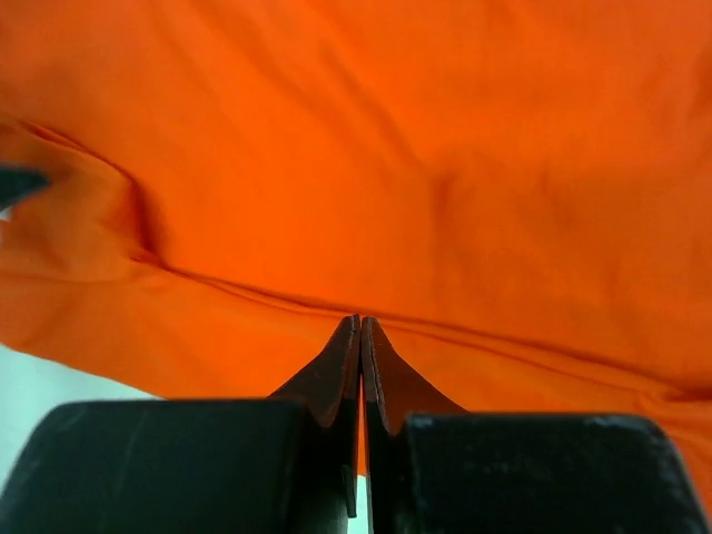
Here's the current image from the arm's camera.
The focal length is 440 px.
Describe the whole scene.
A wrinkled orange cloth fills most of the view, lying on a pale surface that shows at the lower left. The two dark jaws of a gripper reach in from the bottom, with their tips close together over the cloth. A small part of something dark shows at the left edge.
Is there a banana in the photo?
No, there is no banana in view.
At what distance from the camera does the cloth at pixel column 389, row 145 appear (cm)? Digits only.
25.8
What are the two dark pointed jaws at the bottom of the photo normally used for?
They are normally used to grip and pick up objects.
